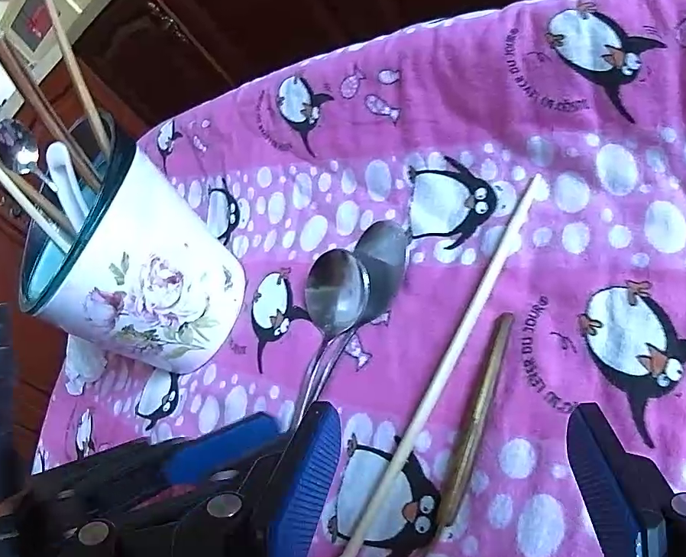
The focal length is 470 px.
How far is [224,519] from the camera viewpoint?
0.243 feet

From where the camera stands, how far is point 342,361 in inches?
8.66

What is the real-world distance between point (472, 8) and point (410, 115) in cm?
66.5

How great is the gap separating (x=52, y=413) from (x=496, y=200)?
17.62 inches

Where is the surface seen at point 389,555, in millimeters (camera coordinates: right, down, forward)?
(13, 105, 157)

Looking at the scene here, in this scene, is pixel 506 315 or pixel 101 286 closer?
pixel 506 315

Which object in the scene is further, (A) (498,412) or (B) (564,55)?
(B) (564,55)

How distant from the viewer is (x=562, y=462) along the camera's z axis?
0.138 metres

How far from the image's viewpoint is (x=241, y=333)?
27.5cm

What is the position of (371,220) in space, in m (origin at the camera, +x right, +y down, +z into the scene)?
(0.015, -0.032, 0.258)

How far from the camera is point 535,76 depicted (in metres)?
0.196

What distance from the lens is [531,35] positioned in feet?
0.636

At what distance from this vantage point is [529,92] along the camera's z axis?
0.200 m

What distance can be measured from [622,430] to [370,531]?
0.338 ft

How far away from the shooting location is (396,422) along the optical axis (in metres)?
0.186

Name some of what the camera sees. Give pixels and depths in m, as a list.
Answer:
- chopstick (441, 370): 0.183 m
- cup (142, 279): 0.235 m

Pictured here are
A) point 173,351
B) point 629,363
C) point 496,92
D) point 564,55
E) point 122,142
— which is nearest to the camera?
point 629,363

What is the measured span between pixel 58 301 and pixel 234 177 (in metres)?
0.170
